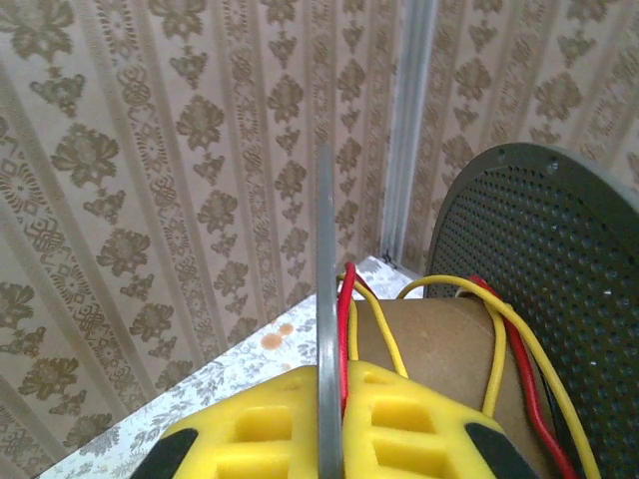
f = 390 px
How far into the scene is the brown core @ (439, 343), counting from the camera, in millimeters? Estimated at 116 millimeters.
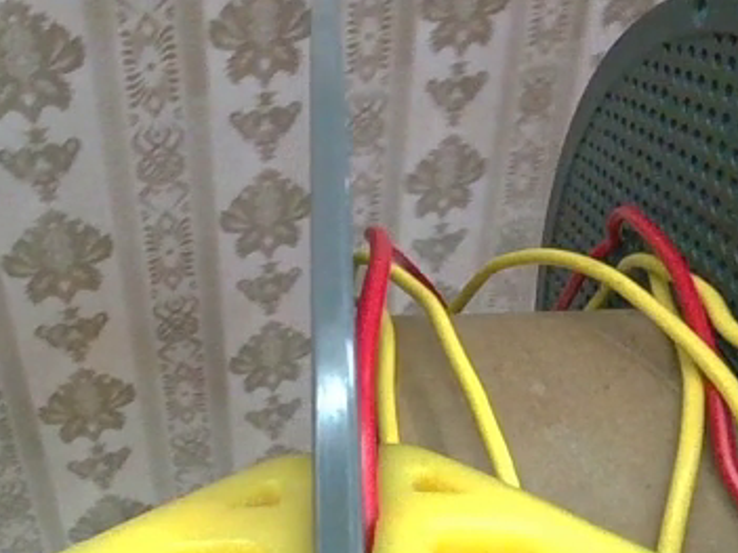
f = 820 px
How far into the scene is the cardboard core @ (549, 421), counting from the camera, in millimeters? Estimated at 118 millimeters.
